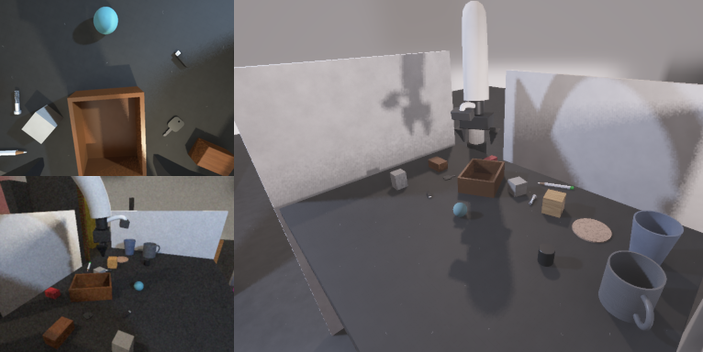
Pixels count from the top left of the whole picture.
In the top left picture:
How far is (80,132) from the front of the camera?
9.77 inches

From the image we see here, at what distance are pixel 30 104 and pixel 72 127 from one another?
4.60 inches

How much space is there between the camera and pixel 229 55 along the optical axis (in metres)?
0.264

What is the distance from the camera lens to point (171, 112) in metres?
0.279

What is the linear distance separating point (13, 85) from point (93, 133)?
0.604 feet

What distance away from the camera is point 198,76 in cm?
26.8

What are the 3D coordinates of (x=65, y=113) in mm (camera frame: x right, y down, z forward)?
(-106, 52, 270)

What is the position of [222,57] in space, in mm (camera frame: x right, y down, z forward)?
(192, -54, 265)

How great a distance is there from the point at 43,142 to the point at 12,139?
0.066 metres

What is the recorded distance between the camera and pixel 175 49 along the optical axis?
25.8cm

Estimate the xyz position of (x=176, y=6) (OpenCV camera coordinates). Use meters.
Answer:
(0.100, -0.140, 0.245)

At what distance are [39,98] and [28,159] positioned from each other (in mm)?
145

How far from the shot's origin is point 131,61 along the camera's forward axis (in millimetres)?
258

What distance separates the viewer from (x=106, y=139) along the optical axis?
11.04 inches

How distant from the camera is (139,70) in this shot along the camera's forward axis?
0.858 ft

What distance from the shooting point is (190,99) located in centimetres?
27.6
